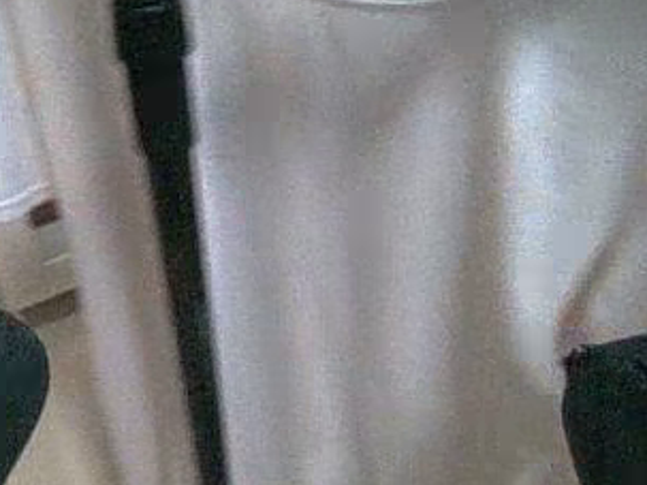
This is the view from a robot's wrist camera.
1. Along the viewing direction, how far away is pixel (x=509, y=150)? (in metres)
I'd say 0.43 metres.
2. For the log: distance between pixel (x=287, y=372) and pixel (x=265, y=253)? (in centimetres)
Looks like 11 centimetres.
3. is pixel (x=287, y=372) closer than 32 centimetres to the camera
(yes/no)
No.
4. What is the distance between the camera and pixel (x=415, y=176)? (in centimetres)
Its depth is about 45 centimetres.
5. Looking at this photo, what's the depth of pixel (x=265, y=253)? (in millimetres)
I'd say 518 millimetres.
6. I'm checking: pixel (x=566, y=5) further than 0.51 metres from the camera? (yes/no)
No.
